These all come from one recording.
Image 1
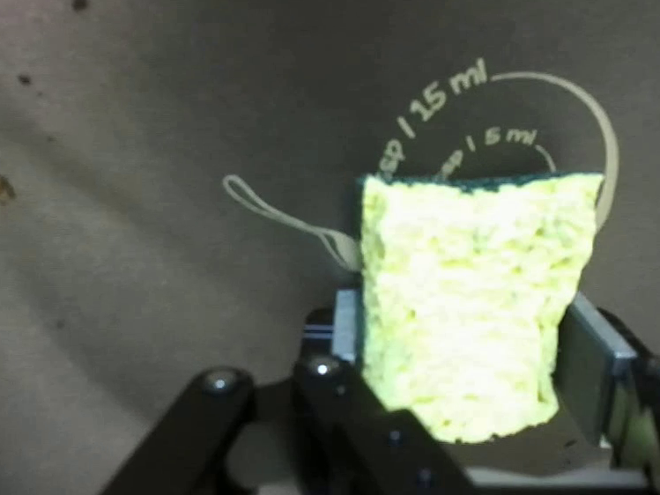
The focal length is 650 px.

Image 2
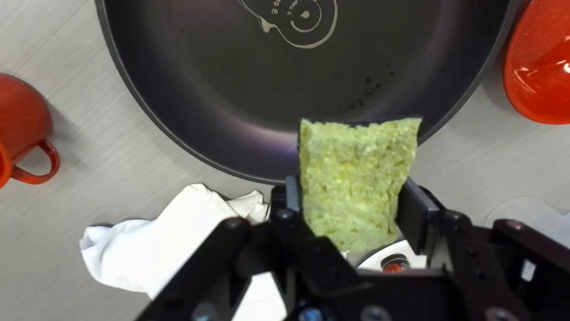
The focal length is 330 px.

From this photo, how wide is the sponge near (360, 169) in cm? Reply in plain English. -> The sponge near (360, 169): about 5 centimeters.
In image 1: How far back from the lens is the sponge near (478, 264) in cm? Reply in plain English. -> Approximately 14 centimeters.
